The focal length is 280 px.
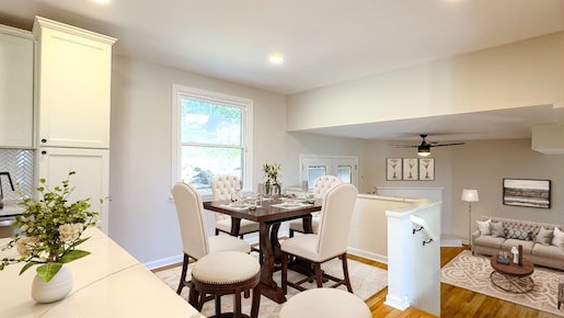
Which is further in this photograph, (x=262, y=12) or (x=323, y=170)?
(x=323, y=170)

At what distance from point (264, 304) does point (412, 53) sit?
300 cm

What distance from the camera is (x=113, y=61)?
3.34 meters

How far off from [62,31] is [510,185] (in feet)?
29.4

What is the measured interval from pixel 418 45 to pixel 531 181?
621 centimetres

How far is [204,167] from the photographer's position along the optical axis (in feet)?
13.5

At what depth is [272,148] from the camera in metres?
4.87

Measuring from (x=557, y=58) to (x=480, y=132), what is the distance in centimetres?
284

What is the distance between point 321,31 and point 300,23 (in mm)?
244

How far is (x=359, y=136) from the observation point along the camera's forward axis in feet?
20.5

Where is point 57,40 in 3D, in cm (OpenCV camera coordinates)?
(-189, -100, 247)

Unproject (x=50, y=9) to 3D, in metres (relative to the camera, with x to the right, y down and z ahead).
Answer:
(-1.88, -1.22, 2.39)

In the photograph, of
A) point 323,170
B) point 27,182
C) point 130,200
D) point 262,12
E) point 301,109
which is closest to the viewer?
point 262,12

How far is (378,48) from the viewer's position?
9.65ft

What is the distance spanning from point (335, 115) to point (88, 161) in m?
3.14

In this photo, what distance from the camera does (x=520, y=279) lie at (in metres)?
4.79

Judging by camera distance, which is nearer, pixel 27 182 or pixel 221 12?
pixel 221 12

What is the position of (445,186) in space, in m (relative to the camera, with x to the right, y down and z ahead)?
(4.67, 0.80, 7.69)

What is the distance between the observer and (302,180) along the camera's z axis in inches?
210

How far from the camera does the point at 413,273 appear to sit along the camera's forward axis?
258cm

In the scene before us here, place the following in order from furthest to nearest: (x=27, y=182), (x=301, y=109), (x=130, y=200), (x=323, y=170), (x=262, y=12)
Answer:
(x=323, y=170), (x=301, y=109), (x=130, y=200), (x=27, y=182), (x=262, y=12)

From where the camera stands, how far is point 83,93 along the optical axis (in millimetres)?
2610
